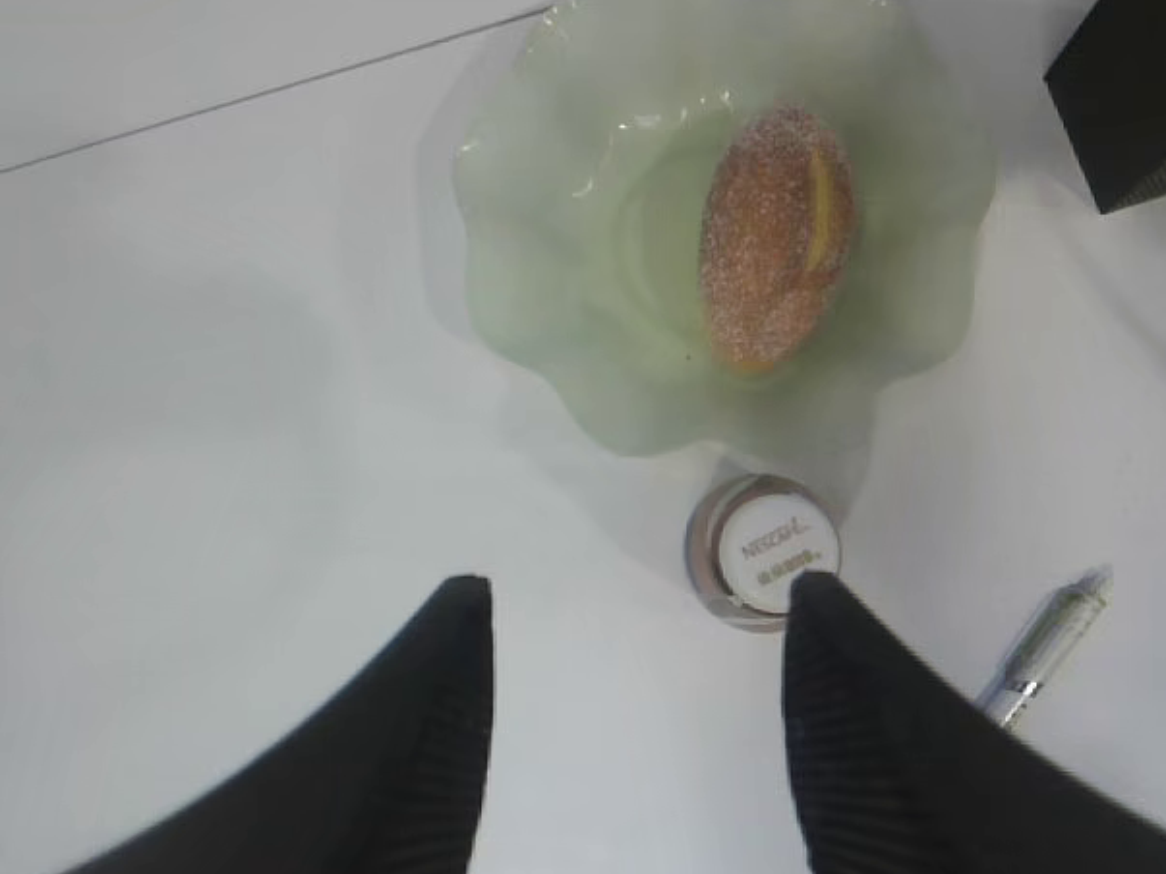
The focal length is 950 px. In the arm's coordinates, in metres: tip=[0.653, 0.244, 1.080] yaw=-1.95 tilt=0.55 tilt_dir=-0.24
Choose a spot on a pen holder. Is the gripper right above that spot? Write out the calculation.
Pen holder: pixel (1141, 80)
Where the gripper would land: (682, 585)
Error right in the picture ≈ 0.176 m
Error up in the picture ≈ 0.193 m
Picture right, in the arm's axes = (cos(yaw), sin(yaw)) = (cos(-1.95), sin(-1.95)) = (-0.370, -0.929)
Picture up, in the arm's axes = (-sin(yaw), cos(yaw)) = (0.929, -0.370)
Move = error right * picture right + error up * picture up = 0.176 * (-0.370, -0.929) + 0.193 * (0.929, -0.370) = (0.114, -0.235) m
New position = tip + move = (0.653, 0.244) + (0.114, -0.235) = (0.767, 0.009) m
Distance to move = sqrt(0.114^2 + (-0.235)^2) = 0.261 m
Lined up (within 0.02 m)? 0.261 >= 0.02, so no
